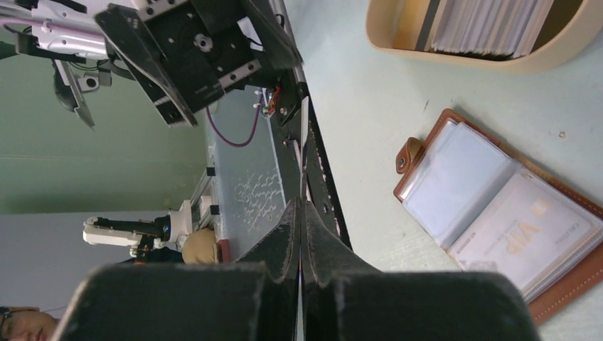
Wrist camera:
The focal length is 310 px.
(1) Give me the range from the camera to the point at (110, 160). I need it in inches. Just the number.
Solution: 66.4
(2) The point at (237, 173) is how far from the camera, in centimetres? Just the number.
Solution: 75.3
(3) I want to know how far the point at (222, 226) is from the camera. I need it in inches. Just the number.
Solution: 33.4
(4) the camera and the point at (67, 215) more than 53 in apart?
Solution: Yes.
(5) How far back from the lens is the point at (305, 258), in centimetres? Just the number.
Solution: 8.0
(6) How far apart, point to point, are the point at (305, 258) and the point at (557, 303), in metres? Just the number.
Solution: 0.218
